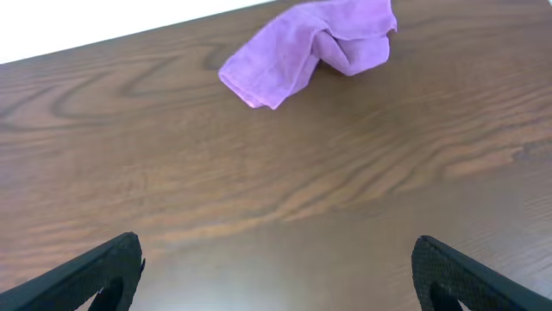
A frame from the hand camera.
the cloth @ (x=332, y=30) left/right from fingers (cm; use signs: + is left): -8
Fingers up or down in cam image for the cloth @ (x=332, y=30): up
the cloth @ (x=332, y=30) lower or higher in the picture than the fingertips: higher
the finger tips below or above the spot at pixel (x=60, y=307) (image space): above
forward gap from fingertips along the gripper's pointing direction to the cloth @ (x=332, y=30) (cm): 36
